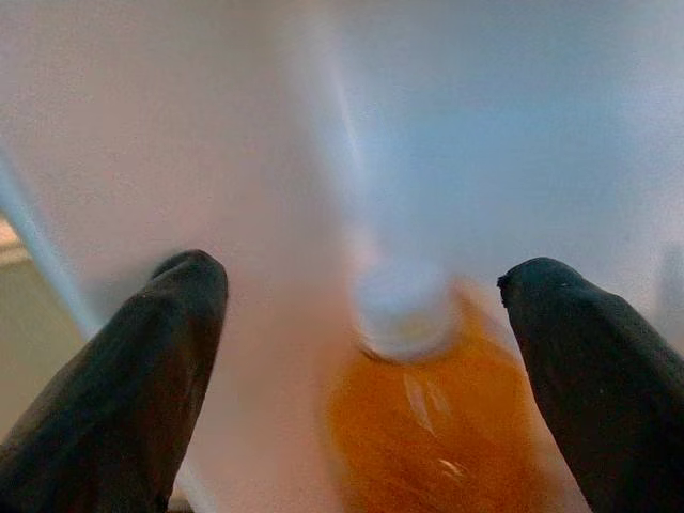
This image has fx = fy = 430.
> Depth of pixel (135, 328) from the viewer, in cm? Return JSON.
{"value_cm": 6.3}
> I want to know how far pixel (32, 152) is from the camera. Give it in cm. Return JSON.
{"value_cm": 7.6}
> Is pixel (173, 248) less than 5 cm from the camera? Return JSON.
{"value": false}
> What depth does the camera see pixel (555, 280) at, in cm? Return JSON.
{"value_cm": 7.6}
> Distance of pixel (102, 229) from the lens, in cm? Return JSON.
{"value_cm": 8.5}
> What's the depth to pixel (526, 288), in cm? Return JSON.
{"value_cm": 8.1}
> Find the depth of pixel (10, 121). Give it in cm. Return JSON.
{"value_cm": 7.7}
